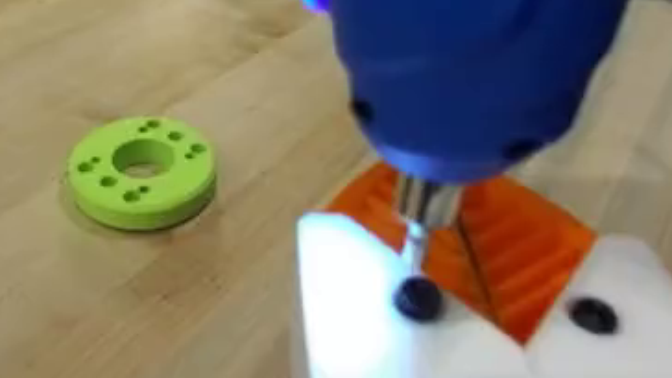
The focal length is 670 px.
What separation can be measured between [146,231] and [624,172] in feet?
1.08

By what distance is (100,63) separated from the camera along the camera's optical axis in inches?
19.84

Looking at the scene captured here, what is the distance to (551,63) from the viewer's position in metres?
0.09

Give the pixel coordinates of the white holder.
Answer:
[493, 354]

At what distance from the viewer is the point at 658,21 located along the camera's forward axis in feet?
2.25

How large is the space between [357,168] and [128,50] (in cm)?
21.7

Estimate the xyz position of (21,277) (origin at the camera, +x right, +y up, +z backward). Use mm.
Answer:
(-167, -47, -345)

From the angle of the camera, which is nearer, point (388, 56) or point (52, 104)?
point (388, 56)

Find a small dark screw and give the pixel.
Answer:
[416,299]

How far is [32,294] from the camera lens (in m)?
0.34

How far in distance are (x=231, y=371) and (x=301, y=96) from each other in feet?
0.79

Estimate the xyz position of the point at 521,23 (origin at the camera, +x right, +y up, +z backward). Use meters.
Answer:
(0.023, 0.021, -0.087)

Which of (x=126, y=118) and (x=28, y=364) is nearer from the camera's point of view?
(x=28, y=364)

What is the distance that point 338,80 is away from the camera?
53.1 cm

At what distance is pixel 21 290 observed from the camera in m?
0.34

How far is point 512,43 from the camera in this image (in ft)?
0.29

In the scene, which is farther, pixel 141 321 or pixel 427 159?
pixel 141 321

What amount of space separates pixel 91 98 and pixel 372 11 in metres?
0.42

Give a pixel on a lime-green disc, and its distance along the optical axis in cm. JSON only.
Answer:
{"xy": [141, 172], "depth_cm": 41.5}

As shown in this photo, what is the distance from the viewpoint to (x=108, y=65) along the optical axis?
0.50m
